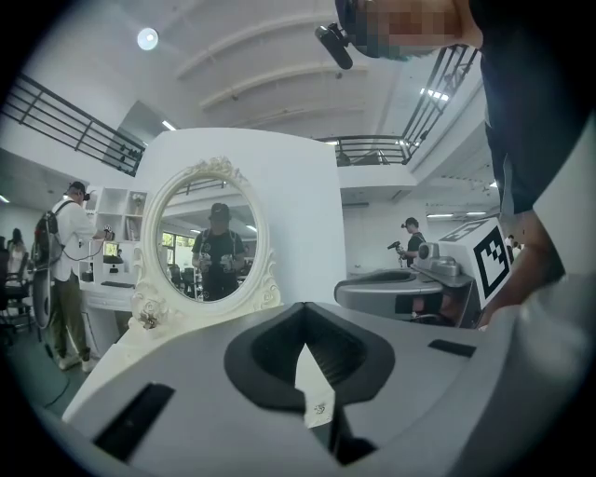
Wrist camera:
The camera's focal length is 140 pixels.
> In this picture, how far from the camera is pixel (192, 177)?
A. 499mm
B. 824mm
A. 499mm
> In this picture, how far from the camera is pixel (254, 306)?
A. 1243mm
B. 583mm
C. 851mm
B. 583mm
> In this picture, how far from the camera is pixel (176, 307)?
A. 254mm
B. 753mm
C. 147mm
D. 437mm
D. 437mm
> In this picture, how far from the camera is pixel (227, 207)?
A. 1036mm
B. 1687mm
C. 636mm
C. 636mm
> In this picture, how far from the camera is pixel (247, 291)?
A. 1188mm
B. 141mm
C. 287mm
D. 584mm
D. 584mm
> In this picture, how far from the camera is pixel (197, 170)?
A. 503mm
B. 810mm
A. 503mm
